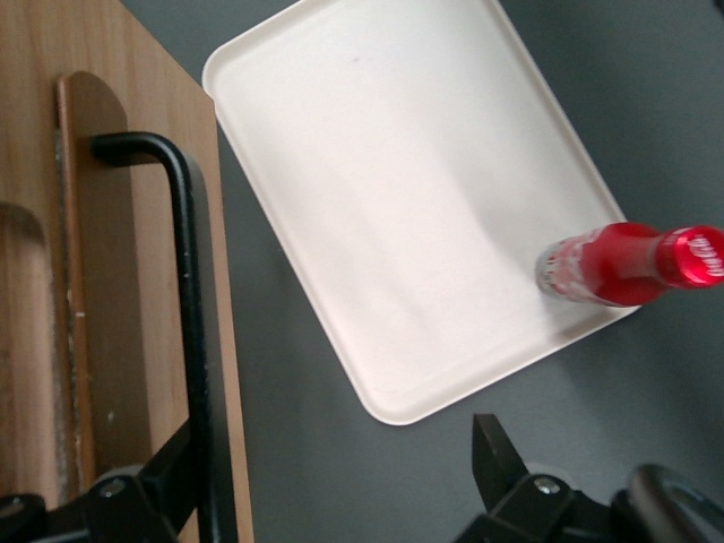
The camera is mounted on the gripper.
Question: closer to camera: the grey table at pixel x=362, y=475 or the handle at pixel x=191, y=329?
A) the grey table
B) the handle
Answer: B

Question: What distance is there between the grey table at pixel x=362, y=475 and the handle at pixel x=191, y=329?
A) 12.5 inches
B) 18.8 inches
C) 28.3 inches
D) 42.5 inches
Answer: A

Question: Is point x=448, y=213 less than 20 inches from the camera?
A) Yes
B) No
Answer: A

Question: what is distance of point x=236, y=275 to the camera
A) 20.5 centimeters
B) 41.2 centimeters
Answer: B

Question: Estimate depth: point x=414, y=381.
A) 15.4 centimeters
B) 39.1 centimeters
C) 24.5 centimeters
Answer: B

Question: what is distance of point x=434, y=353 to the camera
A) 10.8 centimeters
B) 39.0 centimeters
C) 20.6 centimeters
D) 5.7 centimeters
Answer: B

